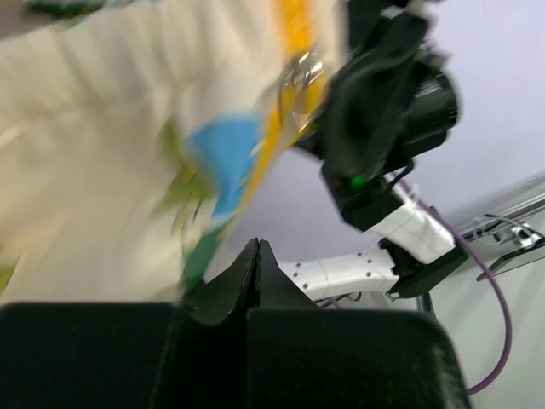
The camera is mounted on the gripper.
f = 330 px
The actual distance between the spot at pixel (268, 28) and the spot at pixel (474, 118) is close to 0.736 m.
Going straight from the spot at pixel (379, 290) to the spot at pixel (469, 288) covers 0.607 m.
The spot at pixel (298, 15) sits 0.112 m from the camera.
The spot at pixel (243, 95) and the spot at pixel (298, 15) are 0.033 m apart.
The estimated depth of the spot at pixel (243, 95) from the camera is 0.112 m.
Measured from the camera, the closer of the spot at pixel (379, 290) and the spot at pixel (469, 288) is the spot at pixel (379, 290).
